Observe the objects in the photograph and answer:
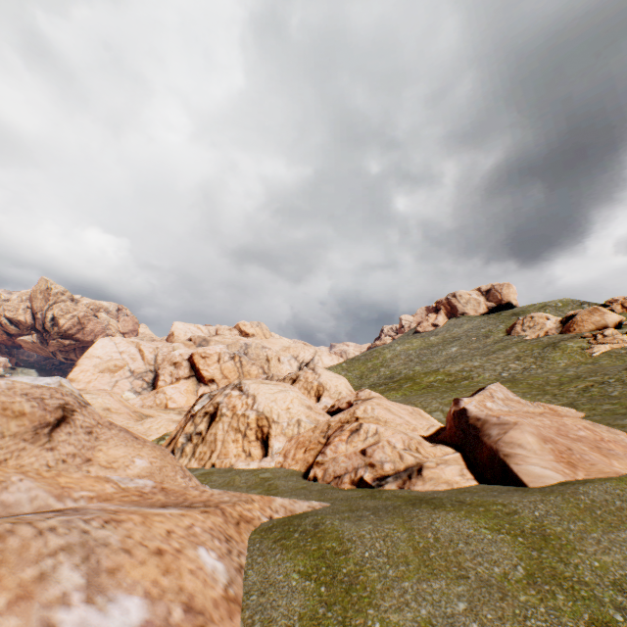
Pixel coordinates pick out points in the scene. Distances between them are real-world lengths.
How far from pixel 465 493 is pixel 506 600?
4.29 m

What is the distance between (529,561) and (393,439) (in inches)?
349

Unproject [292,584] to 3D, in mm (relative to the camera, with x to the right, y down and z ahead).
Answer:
(-285, 3662, 4238)

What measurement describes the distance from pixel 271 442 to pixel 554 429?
565 inches

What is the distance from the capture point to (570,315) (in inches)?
2667

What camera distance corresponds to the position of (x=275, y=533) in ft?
19.2

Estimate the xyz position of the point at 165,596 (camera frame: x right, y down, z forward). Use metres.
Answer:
(-1.63, 3.11, 3.45)

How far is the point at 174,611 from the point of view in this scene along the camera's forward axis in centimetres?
333

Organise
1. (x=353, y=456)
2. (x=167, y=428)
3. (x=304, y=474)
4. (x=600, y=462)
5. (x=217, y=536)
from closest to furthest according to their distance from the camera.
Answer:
(x=217, y=536) → (x=600, y=462) → (x=353, y=456) → (x=304, y=474) → (x=167, y=428)

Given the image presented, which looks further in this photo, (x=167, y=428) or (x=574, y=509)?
(x=167, y=428)

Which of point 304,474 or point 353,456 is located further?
point 304,474

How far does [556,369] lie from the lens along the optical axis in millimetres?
42250

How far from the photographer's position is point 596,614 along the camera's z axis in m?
3.43

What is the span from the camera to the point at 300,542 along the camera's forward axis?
17.4 ft

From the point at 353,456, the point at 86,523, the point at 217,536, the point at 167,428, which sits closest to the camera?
the point at 86,523

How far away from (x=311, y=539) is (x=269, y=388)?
18843 millimetres

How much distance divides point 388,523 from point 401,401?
31820 mm

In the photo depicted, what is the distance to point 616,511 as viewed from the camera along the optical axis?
5184mm

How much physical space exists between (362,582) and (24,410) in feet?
34.7

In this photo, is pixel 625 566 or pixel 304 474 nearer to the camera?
pixel 625 566

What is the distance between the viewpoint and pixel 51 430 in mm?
9398

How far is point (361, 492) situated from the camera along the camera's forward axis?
10273 mm

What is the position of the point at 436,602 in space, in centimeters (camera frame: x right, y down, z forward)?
(147, 344, 374)
